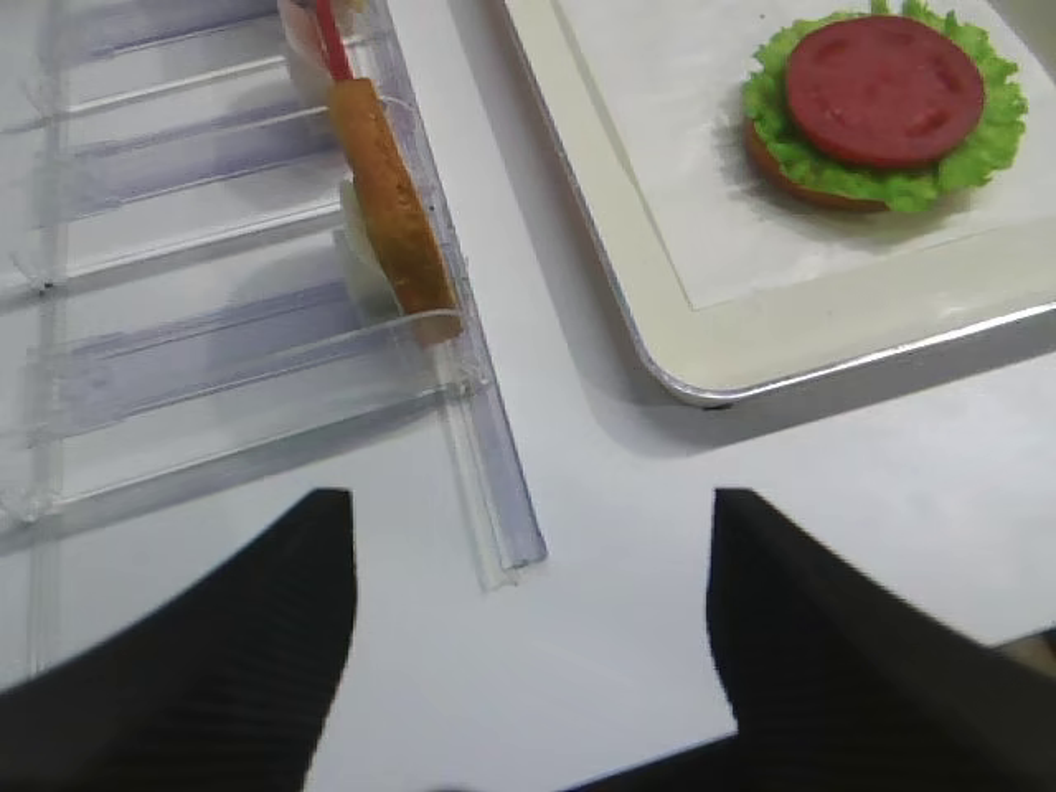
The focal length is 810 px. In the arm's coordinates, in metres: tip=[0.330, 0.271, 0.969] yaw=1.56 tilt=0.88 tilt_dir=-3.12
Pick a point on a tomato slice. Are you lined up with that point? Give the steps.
Tomato slice: pixel (885, 94)
Spot straight below the gripper: (550, 685)
Offset right in the picture ≈ 0.147 m
Offset up in the picture ≈ 0.228 m
Picture right, in the arm's axes = (cos(yaw), sin(yaw)) = (cos(1.56), sin(1.56)) = (0.011, 1.000)
Picture up, in the arm's axes = (-sin(yaw), cos(yaw)) = (-1.000, 0.011)
Move = offset right · picture right + offset up · picture up = 0.147 · (0.011, 1.000) + 0.228 · (-1.000, 0.011) = (-0.226, 0.150) m
New position = tip + move = (0.330, 0.271) + (-0.226, 0.150) = (0.104, 0.421) m
Distance to move = √((-0.226)² + 0.150²) = 0.271 m
Lined up (within 0.02 m)? 0.271 ≥ 0.02, so no
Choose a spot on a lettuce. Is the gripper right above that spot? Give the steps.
Lettuce: pixel (987, 152)
Spot straight below the gripper: (550, 685)
Offset right in the picture ≈ 0.185 m
Offset up in the picture ≈ 0.199 m
Picture right, in the arm's axes = (cos(yaw), sin(yaw)) = (cos(1.56), sin(1.56)) = (0.011, 1.000)
Picture up, in the arm's axes = (-sin(yaw), cos(yaw)) = (-1.000, 0.011)
Move = offset right · picture right + offset up · picture up = 0.185 · (0.011, 1.000) + 0.199 · (-1.000, 0.011) = (-0.197, 0.187) m
New position = tip + move = (0.330, 0.271) + (-0.197, 0.187) = (0.133, 0.458) m
Distance to move = √((-0.197)² + 0.187²) = 0.272 m
Lined up (within 0.02 m)? 0.272 ≥ 0.02, so no
